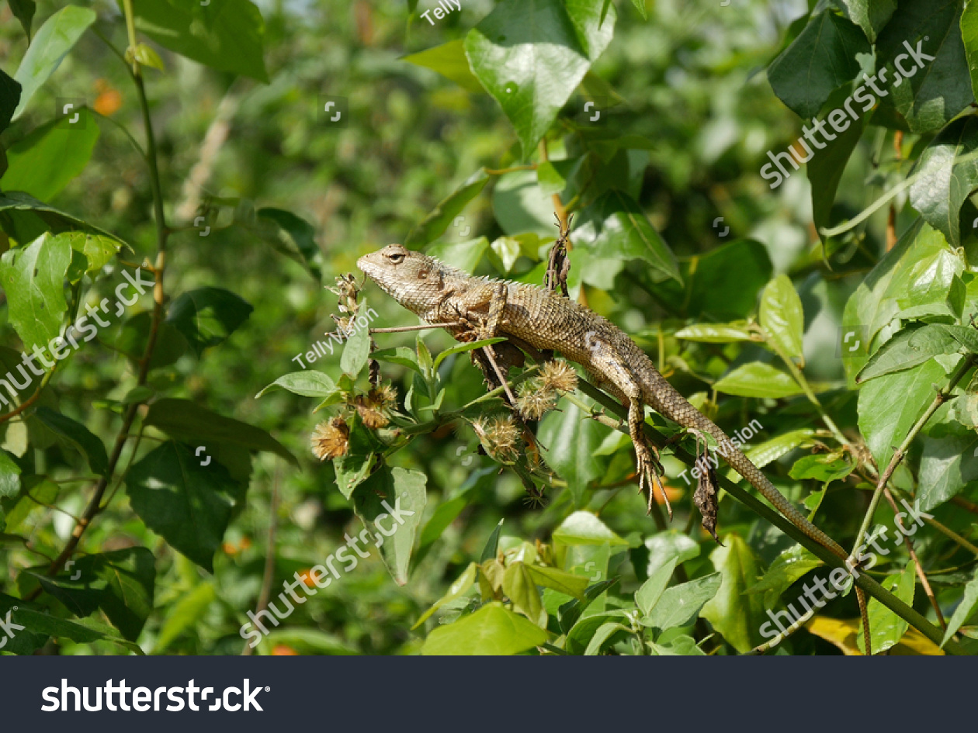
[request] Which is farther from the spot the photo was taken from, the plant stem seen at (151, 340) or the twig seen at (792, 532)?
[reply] The plant stem
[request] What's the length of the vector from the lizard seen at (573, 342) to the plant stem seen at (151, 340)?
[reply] 26.2 cm
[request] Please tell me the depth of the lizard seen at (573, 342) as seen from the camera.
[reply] 54.6 cm
